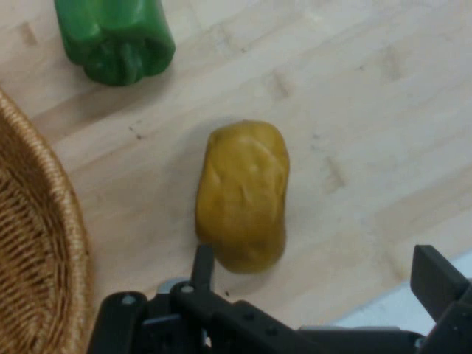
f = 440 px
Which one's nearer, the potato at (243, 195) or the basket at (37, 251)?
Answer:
potato
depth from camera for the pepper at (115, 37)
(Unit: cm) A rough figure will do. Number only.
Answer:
26
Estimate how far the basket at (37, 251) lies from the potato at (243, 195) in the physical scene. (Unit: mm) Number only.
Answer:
149
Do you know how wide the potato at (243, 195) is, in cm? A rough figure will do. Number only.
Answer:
5
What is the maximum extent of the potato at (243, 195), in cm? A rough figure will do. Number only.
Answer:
9
